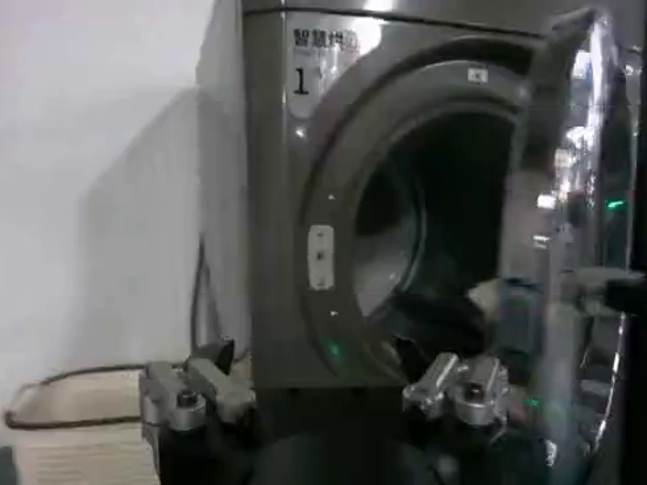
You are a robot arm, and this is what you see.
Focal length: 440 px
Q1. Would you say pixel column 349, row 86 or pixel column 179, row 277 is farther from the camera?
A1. pixel column 179, row 277

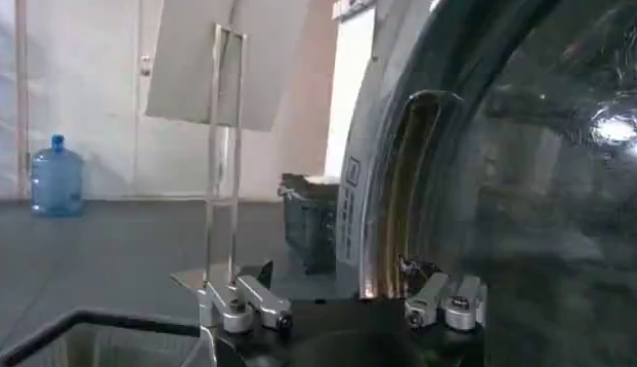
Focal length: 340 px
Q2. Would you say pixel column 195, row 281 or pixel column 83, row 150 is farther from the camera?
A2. pixel column 83, row 150

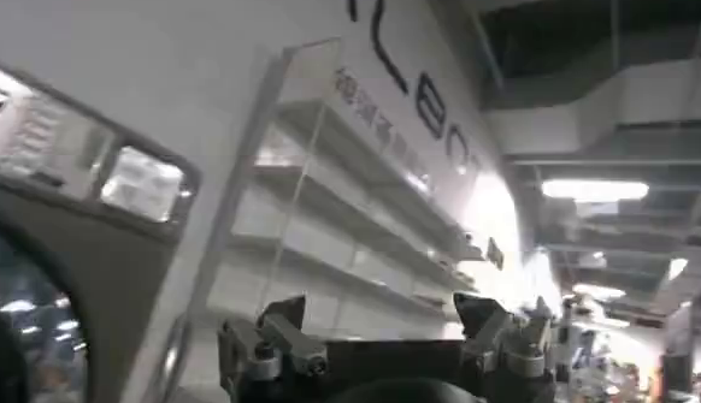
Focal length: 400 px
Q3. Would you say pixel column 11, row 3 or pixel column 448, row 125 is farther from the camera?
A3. pixel column 448, row 125

